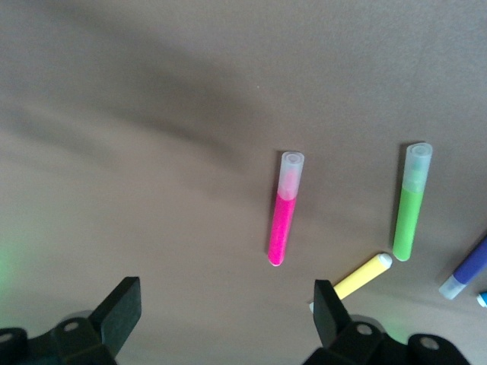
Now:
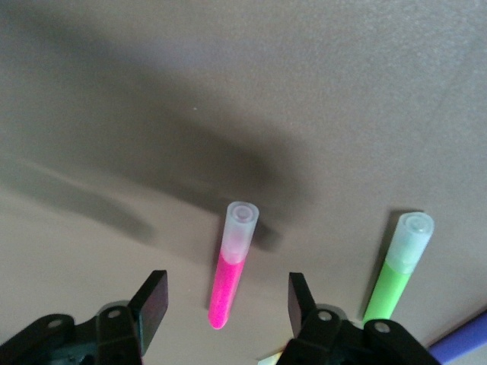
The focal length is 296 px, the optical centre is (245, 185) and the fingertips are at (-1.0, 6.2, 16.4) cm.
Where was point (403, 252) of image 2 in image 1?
[414, 175]
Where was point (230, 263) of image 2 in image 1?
[286, 200]
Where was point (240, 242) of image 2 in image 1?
[293, 181]
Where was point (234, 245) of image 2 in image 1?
[288, 184]
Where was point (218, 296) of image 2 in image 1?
[276, 233]
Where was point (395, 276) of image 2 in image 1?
[411, 195]
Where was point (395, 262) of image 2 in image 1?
[409, 185]
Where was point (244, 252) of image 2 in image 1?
[296, 189]
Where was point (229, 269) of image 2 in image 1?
[285, 204]
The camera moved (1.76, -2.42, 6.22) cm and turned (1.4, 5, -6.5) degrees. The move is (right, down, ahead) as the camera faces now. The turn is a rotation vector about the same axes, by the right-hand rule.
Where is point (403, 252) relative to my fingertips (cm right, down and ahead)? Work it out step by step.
Same point in image 1: (414, 175)
Lens distortion: small
With the camera's turn undone = (414, 175) rotated by (-1.4, -5, 6.5) degrees = (381, 199)
Parallax in y = 199 - 252 = -53 px
Pixels from centre = 199 - 185 = 14 px
Depth = (focal length * move down - pixels from centre * move ahead) / parallax = (296 * (-2.42) - 14 * 6.22) / (-53) = (-716.32 - 87.08) / (-53) = -803.4 / (-53) = 15.2 cm
Right of the camera = (x - centre x) * depth / focal length = (403 - 245) * 15.2 / 296 = 8.1 cm
Down from the camera = (y - centre y) * depth / focal length = (252 - 185) * 15.2 / 296 = 3.4 cm
From the fingertips = (right, down, depth) - fingertips = (8.1, 3.4, 15.2) - (-1.0, 6.2, 16.4) = (9.1, -2.8, -1.2) cm
Between the fingers? no
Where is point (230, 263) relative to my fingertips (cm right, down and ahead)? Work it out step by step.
Same point in image 1: (286, 200)
Lens distortion: small
With the camera's turn undone = (286, 200) rotated by (-1.4, -5, 6.5) degrees = (258, 210)
Parallax in y = 210 - 263 = -53 px
Pixels from centre = 210 - 185 = 25 px
Depth = (focal length * move down - pixels from centre * move ahead) / parallax = (296 * (-2.42) - 25 * 6.22) / (-53) = (-716.32 - 155.5) / (-53) = -871.82 / (-53) = 16.4 cm
Right of the camera = (x - centre x) * depth / focal length = (230 - 245) * 16.4 / 296 = -0.8 cm
Down from the camera = (y - centre y) * depth / focal length = (263 - 185) * 16.4 / 296 = 4.3 cm
From the fingertips = (right, down, depth) - fingertips = (-0.8, 4.3, 16.4) - (-1.0, 6.2, 16.4) = (0.2, -1.9, 0.0) cm
Between the fingers? no
